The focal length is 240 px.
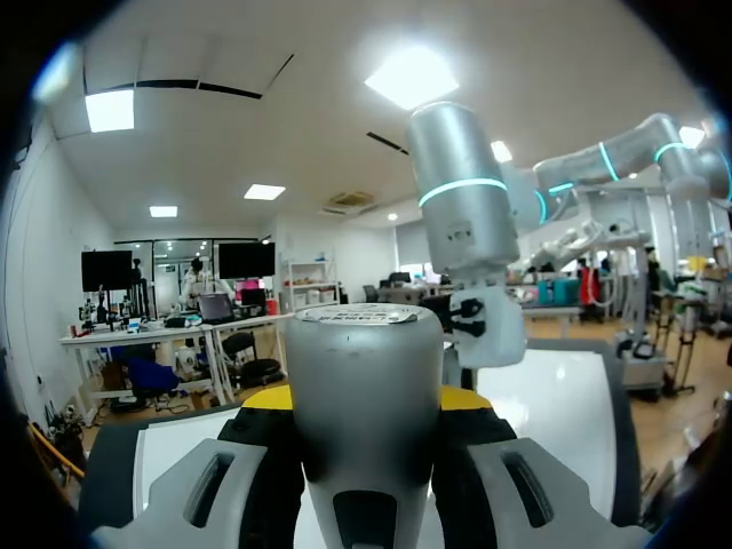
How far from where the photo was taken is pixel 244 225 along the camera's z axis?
5.185 m

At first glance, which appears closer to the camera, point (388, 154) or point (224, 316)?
point (224, 316)

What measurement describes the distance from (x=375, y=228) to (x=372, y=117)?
4.133 m

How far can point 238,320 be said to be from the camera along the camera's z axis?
6.163 ft

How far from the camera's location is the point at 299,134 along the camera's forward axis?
7.319ft

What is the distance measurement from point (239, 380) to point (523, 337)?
8.682ft

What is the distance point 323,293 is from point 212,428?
496.3cm

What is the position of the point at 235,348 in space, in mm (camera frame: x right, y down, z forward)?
(-1059, 503, 1614)

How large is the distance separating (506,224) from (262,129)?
2707mm

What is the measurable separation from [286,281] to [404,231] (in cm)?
318.0

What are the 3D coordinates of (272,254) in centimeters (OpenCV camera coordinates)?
(-104.2, -30.3, 238.8)

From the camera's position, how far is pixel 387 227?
20.493 feet

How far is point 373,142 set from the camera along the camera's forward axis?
2.575 m

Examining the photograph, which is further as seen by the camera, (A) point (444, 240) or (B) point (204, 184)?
(B) point (204, 184)

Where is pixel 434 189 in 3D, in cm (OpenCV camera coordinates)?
(5.9, -9.0, 21.4)

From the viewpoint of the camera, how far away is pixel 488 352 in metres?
0.190

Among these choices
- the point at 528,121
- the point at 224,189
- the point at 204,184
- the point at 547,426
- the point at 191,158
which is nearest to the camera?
the point at 547,426

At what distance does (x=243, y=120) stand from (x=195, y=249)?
4.105 meters

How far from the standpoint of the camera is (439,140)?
0.666ft

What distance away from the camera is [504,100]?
160.5 centimetres

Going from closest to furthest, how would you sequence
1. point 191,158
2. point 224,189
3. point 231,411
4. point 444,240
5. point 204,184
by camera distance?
point 444,240
point 231,411
point 191,158
point 204,184
point 224,189

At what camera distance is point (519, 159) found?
2.803m

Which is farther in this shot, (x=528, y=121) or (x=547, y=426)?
(x=528, y=121)
